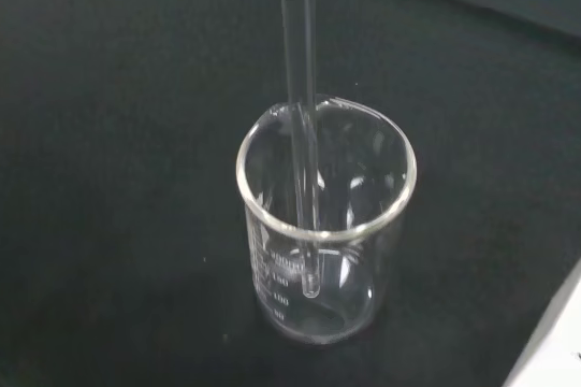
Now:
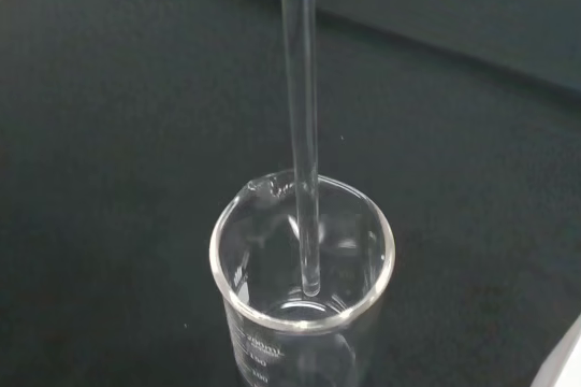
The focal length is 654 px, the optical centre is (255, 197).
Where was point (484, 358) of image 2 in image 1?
[498, 290]
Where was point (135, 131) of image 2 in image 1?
[151, 76]
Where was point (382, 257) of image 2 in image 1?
[404, 176]
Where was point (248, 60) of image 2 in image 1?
[263, 9]
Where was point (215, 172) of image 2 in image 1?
[231, 116]
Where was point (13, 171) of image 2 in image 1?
[30, 113]
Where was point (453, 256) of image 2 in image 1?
[468, 195]
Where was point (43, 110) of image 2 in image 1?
[59, 55]
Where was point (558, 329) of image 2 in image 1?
[571, 263]
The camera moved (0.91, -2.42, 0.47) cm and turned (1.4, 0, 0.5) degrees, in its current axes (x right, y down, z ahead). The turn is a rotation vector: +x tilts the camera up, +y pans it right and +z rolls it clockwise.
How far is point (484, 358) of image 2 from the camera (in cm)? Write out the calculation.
Match in image 1: (498, 290)
Lens distortion: small
Corrected for the turn = (498, 290) rotated by (-1.4, 0, -0.5) degrees = (500, 304)
Parallax in y = 304 - 358 = -54 px
Pixels from centre = 304 - 197 = 107 px
Depth = (focal length * move down - pixels from centre * move ahead) / parallax = (654 * (-2.42) - 107 * 0.47) / (-54) = (-1582.68 - 50.29) / (-54) = -1632.97 / (-54) = 30.2 cm
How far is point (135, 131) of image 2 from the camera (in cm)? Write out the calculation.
Match in image 1: (151, 76)
Lens distortion: small
Corrected for the turn = (151, 76) rotated by (-1.4, 0, -0.5) degrees = (150, 93)
Parallax in y = 93 - 131 = -38 px
Pixels from centre = 93 - 197 = -104 px
Depth = (focal length * move down - pixels from centre * move ahead) / parallax = (654 * (-2.42) - (-104) * 0.47) / (-38) = (-1582.68 - (-48.88)) / (-38) = -1533.8 / (-38) = 40.4 cm
